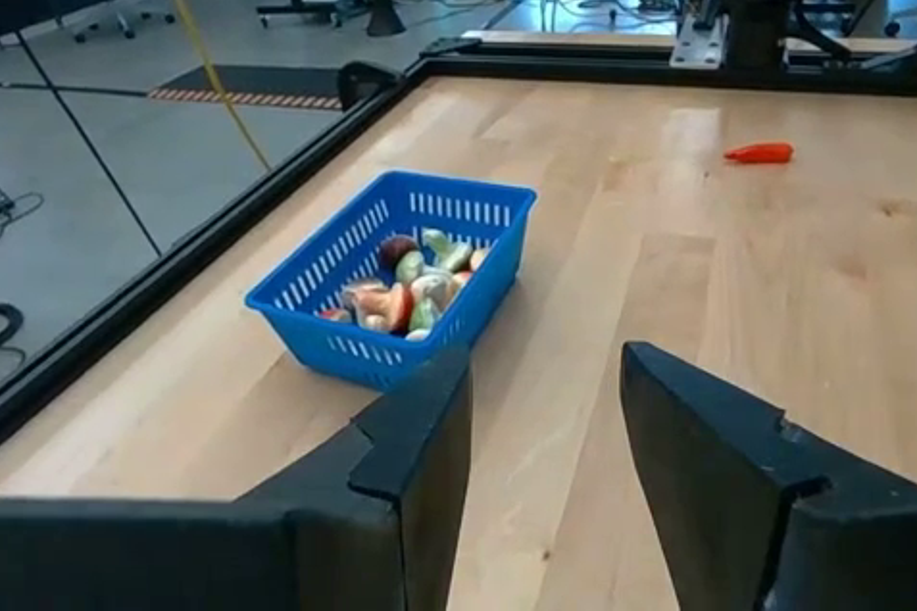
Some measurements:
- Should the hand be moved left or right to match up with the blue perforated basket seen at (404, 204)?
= left
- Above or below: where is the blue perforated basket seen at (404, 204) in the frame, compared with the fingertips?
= Above.
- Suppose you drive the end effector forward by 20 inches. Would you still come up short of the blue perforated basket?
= No.
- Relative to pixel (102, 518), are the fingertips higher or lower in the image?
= Higher.
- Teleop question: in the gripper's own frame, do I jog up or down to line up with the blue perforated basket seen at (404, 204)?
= Down.
